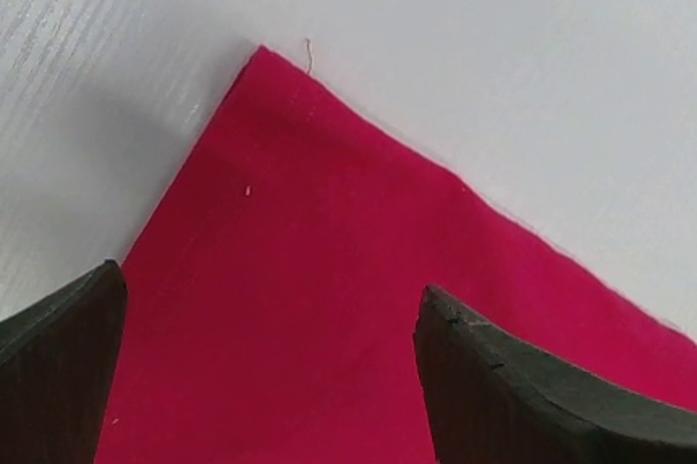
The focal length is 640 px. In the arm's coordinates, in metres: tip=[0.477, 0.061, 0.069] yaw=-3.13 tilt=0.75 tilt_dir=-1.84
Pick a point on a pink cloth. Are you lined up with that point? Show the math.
Pink cloth: at (267, 458)
Going straight down, the gripper lands at: (224, 258)
Error right in the picture ≈ 0.014 m
Error up in the picture ≈ -0.069 m
Picture right, in the arm's axes = (cos(yaw), sin(yaw)) = (cos(-3.13), sin(-3.13)) = (-1.000, -0.012)
Picture up, in the arm's axes = (-sin(yaw), cos(yaw)) = (0.012, -1.000)
Move = error right × picture right + error up × picture up = 0.014 × (-1.000, -0.012) + (-0.069) × (0.012, -1.000) = (-0.015, 0.069) m
New position = tip + move = (0.477, 0.061) + (-0.015, 0.069) = (0.462, 0.130) m
Length of the move = √((-0.015)² + 0.069²) = 0.071 m
Lined up (within 0.02 m)? 0.071 ≥ 0.02, so no
